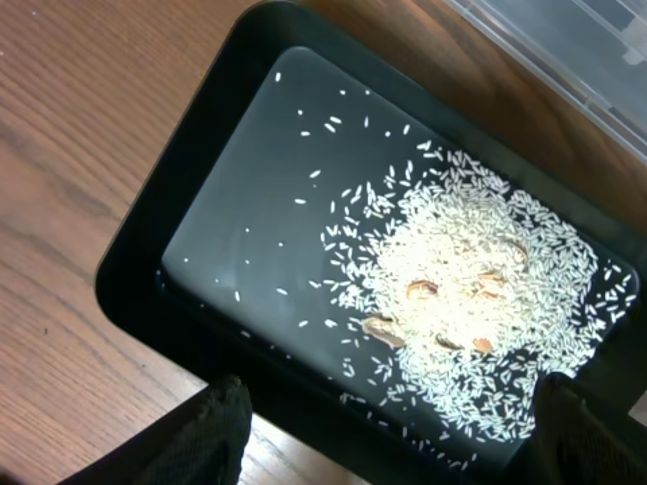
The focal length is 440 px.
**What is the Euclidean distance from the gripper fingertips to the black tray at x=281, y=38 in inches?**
The black tray at x=281, y=38 is 8.1in away.

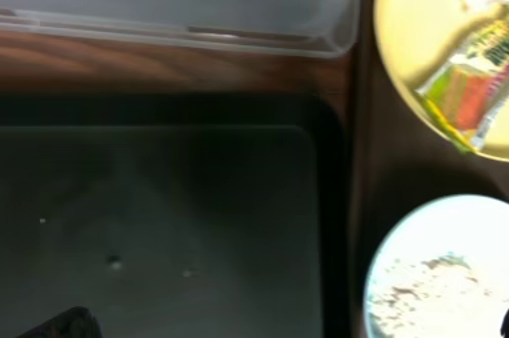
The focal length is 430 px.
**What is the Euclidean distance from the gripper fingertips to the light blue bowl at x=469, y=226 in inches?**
The light blue bowl at x=469, y=226 is 8.5in away.

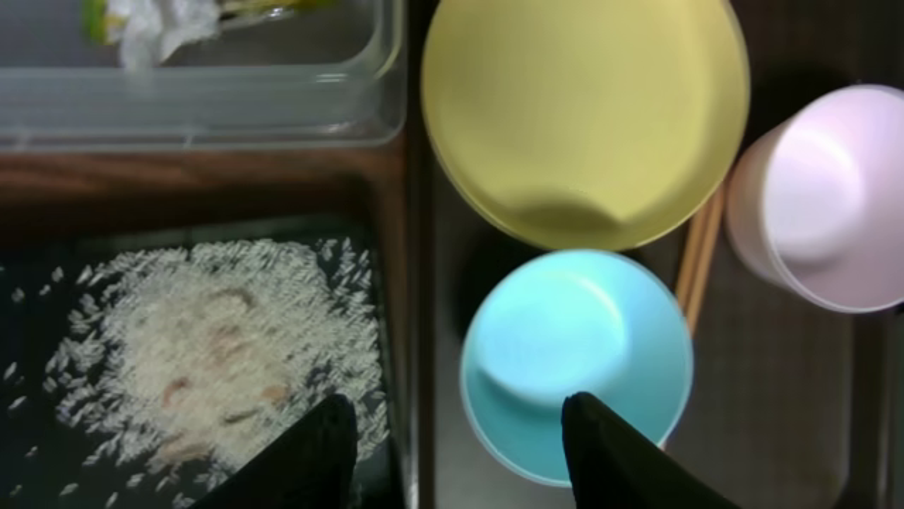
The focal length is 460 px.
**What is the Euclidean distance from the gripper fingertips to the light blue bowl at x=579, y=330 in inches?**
The light blue bowl at x=579, y=330 is 7.7in away.

